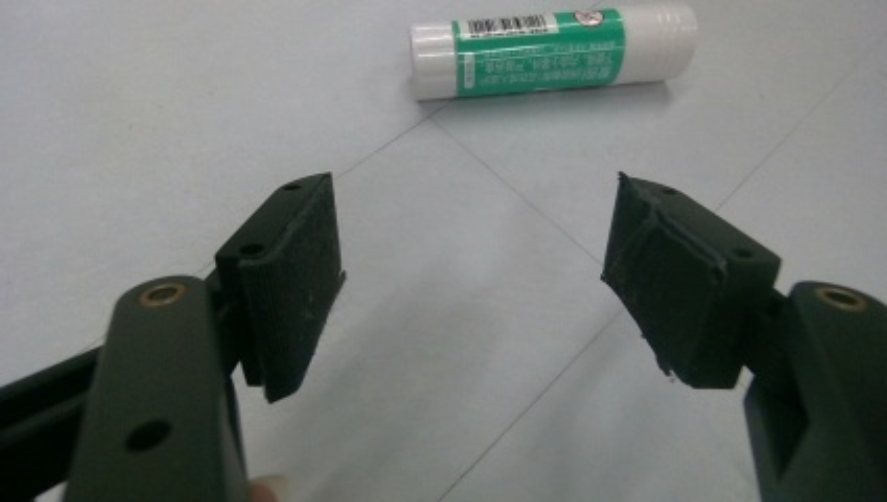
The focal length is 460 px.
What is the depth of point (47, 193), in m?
0.148
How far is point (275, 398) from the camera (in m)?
0.084
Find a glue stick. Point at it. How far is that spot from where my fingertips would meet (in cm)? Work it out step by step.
Where the fingertips would meet: pixel (463, 231), depth: about 10.8 cm
Glue stick: pixel (626, 44), depth: about 15.0 cm
Forward = object depth - fingertip depth = 15.0 - 10.8 = 4.2 cm
Right of the fingertips: about 5.6 cm
Down from the fingertips: about -6.4 cm
Total distance = sqrt(forward^2 + right^2 + down^2) = sqrt(4.2^2 + 5.6^2 + (-6.4)^2) = 9.5 cm
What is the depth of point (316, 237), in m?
0.094
